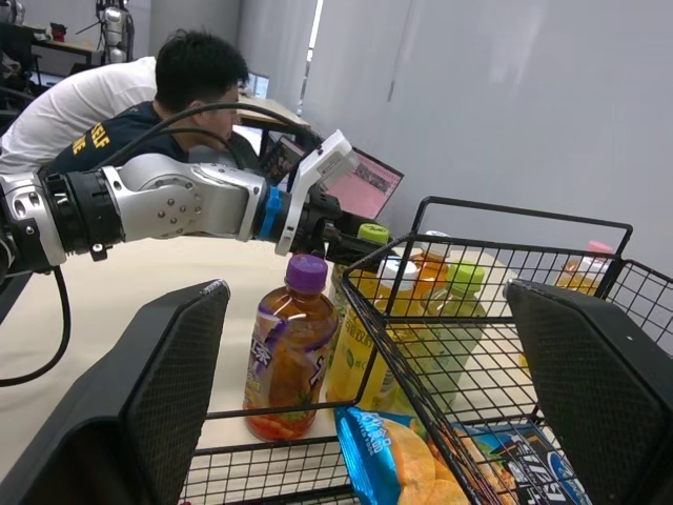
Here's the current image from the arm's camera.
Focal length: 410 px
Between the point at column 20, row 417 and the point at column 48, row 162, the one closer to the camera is the point at column 20, row 417.
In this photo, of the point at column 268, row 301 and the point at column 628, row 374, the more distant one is the point at column 268, row 301.
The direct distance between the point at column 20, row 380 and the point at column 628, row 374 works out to 408 mm.
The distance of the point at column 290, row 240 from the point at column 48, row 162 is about 1150 mm.
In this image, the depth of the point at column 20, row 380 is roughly 325 mm.
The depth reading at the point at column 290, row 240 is 347 mm.
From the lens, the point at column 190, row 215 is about 317 mm away.
